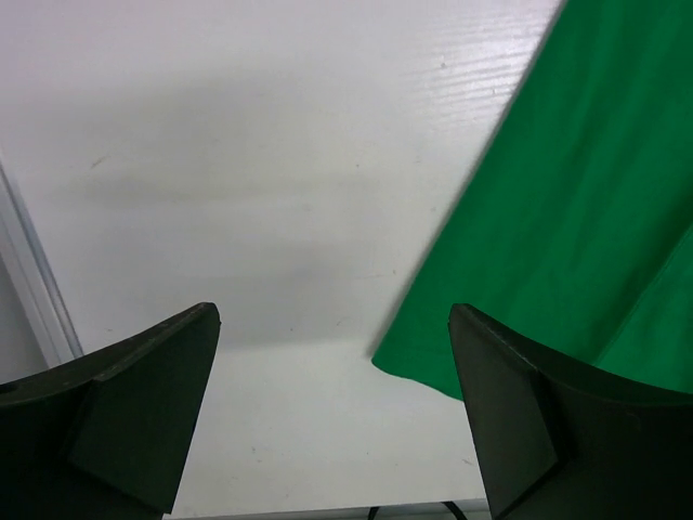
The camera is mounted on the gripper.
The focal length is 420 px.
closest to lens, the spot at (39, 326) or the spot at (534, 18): the spot at (534, 18)
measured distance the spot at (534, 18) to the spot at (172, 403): 0.22m
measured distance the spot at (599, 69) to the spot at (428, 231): 0.11m
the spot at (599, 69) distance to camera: 0.20m
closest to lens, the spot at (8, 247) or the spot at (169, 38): the spot at (169, 38)
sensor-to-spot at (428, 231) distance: 0.23m
